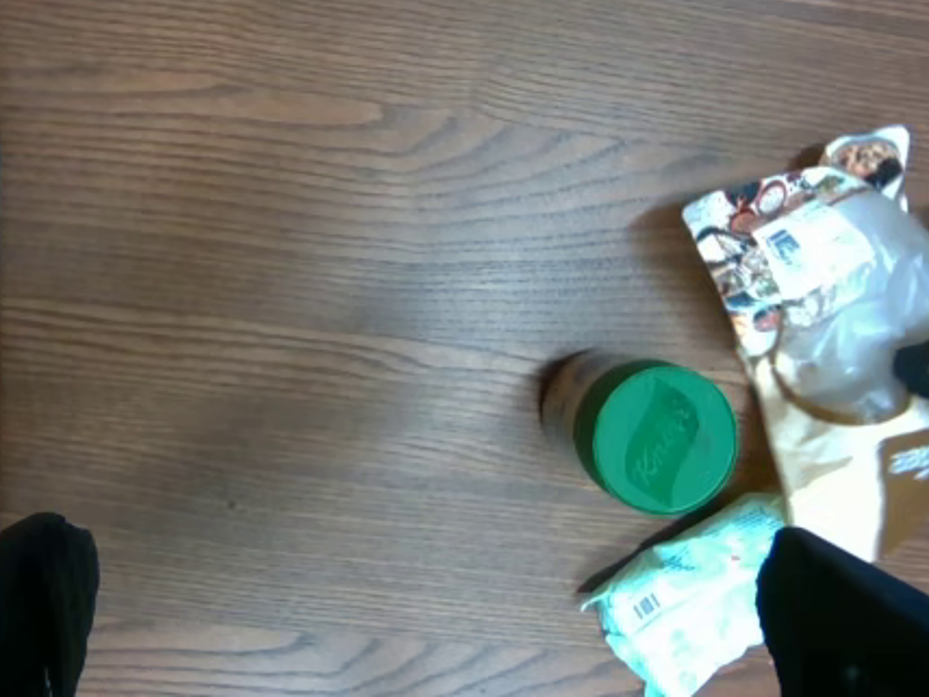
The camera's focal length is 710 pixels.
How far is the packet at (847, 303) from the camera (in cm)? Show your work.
Actual size ≈ 18.6 cm
Edge pixels: (801, 171), (923, 519)
Size in pixels = √((923 − 801)² + (519 − 171)²) = 369 px
Depth = focal length × actual size / size in pixels = 710 × 18.6 / 369 = 35.8 cm
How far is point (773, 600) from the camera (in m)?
0.093
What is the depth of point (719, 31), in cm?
38.7
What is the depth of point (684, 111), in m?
0.387
